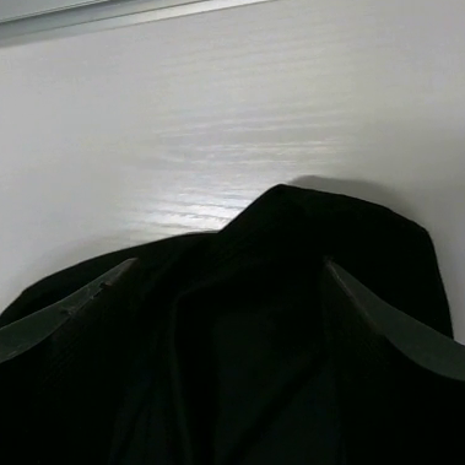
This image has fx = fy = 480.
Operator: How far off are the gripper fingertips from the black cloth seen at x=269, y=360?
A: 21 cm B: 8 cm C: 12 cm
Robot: B
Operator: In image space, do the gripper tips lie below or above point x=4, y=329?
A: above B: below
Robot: A
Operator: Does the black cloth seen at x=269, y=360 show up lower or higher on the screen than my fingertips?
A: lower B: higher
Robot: A
